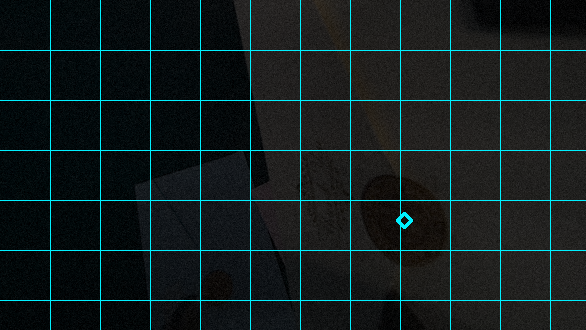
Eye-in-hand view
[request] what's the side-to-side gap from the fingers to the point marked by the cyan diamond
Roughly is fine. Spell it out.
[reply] Thirty millimetres right.
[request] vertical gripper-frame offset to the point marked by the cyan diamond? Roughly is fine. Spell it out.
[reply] Twenty-nine millimetres up.
